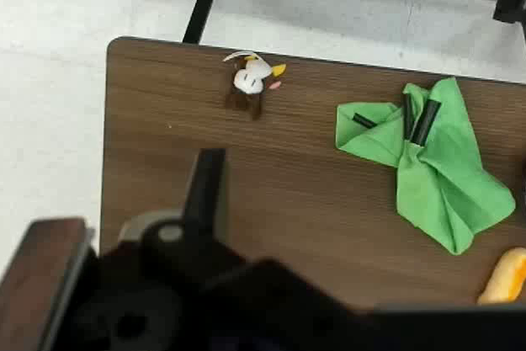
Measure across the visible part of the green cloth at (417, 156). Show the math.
True size ≈ 17.7 cm
Endpoints: (391, 103), (463, 250)
Apparent size = √((463 − 391)² + (250 − 103)²) = 164 px
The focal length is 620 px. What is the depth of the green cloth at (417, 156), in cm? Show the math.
Distance from the camera = focal length × true size ÷ apparent size = 620 × 17.7 ÷ 164 = 66.9 cm
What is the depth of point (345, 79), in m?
0.675
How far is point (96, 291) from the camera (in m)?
0.103
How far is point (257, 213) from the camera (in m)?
0.709
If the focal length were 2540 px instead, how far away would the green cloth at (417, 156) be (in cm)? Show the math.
Distance from the camera = focal length × true size ÷ apparent size = 2540 × 17.7 ÷ 164 = 274.1 cm
